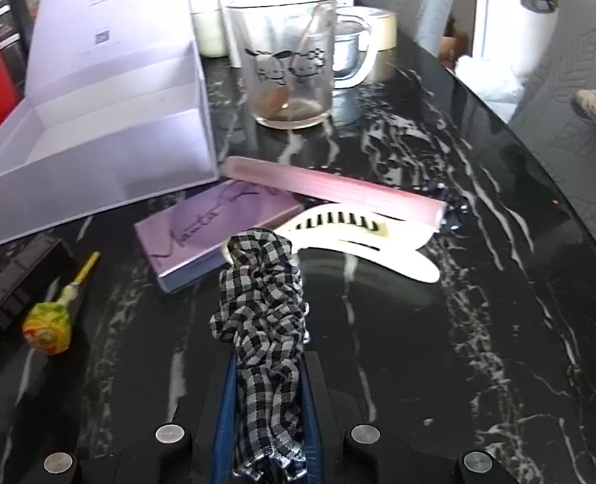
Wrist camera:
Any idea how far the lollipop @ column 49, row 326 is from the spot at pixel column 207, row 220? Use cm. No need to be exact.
Estimated: 11 centimetres.
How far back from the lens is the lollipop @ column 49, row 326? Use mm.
Estimated at 154 millimetres.
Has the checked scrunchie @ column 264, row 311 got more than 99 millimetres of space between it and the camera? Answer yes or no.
Yes
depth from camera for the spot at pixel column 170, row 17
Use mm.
Its depth is about 370 millimetres.
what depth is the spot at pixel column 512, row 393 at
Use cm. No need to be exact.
The camera is 14 centimetres from the spot at pixel column 512, row 393.
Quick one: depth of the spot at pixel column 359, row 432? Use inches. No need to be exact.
Looks like 3 inches.
